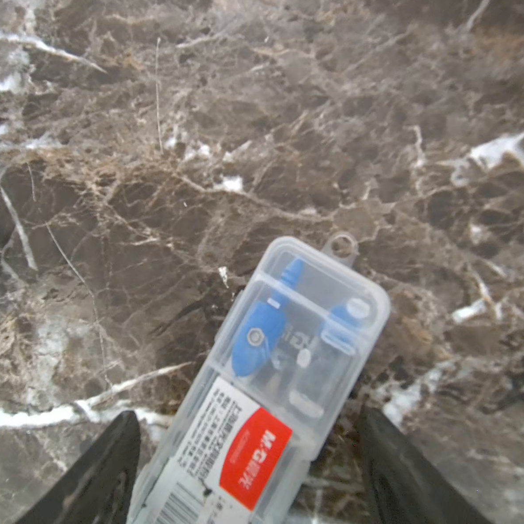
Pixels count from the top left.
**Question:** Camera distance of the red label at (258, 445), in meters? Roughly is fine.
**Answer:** Depth: 0.09m.

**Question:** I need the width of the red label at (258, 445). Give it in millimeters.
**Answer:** About 15mm, judging by the image.

